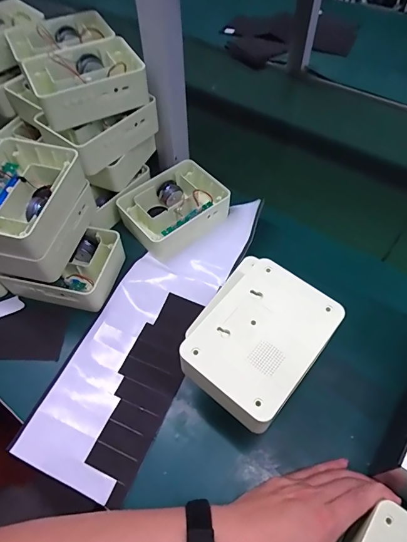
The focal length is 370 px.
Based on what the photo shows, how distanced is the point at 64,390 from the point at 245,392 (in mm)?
226

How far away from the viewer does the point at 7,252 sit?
416mm

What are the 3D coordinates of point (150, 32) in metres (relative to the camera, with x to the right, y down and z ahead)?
(-0.063, -0.286, 0.444)

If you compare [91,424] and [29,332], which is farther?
[29,332]

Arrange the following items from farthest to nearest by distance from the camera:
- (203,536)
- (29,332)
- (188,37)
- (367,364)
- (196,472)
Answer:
(188,37)
(29,332)
(367,364)
(196,472)
(203,536)

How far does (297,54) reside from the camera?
0.792 meters

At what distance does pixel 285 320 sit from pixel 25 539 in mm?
279

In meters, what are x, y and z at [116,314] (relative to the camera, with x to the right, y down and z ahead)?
(-0.113, 0.056, 0.480)

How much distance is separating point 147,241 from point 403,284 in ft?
1.164

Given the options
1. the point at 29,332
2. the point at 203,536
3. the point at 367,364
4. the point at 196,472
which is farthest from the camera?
the point at 29,332

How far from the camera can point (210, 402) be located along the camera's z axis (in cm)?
42.1

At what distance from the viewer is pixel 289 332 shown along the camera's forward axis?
13.69 inches

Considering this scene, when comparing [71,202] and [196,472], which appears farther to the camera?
[71,202]

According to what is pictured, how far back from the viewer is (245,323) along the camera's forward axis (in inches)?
13.94

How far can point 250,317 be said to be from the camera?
1.172ft

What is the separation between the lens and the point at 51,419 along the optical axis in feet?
1.354

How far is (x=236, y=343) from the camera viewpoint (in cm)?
34.5

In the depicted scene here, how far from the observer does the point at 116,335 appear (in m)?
0.466

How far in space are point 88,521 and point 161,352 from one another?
0.187 meters

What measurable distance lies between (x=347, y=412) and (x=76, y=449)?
0.968ft

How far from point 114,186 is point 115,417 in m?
0.320

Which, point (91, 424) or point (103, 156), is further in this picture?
point (103, 156)

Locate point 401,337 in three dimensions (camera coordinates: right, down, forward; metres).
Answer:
(0.246, 0.083, 0.460)
